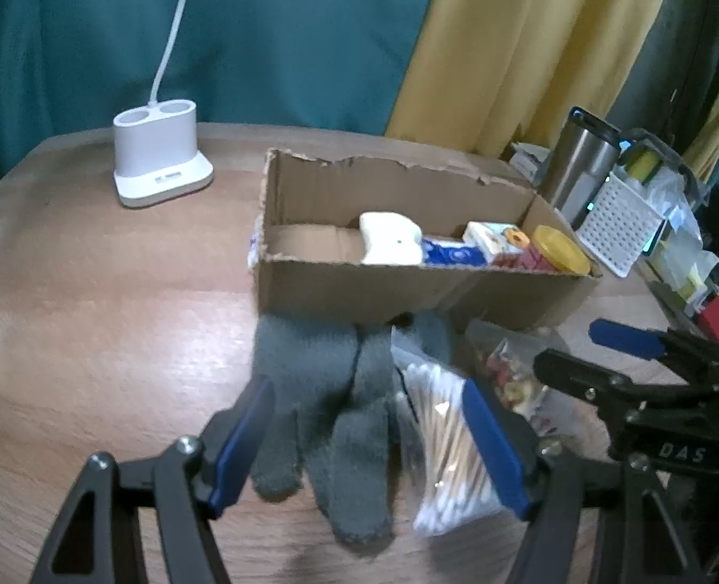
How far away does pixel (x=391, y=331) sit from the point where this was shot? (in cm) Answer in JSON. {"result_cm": 16.7}
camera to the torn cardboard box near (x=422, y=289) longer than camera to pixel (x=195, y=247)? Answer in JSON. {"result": false}
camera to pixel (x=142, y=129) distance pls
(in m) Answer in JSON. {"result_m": 0.229}
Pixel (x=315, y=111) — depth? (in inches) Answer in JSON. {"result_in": 17.2}
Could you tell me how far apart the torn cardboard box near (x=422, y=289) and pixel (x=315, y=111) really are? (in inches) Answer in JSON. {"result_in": 15.3}
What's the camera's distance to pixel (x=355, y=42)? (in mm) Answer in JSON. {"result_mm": 354}
